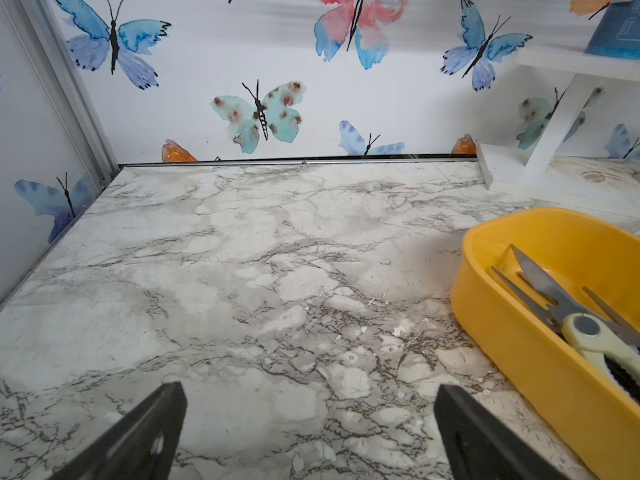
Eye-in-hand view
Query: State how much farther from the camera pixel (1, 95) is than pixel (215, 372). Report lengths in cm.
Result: 10.7 cm
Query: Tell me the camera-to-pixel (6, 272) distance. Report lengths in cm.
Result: 29.3 cm
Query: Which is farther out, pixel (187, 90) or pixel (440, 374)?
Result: pixel (187, 90)
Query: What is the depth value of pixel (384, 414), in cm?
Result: 18.3 cm
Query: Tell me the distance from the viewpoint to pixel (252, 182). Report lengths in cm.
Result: 40.1 cm
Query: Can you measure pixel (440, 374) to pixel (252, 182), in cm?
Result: 32.6 cm
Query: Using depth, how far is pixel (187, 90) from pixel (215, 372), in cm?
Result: 39.9 cm
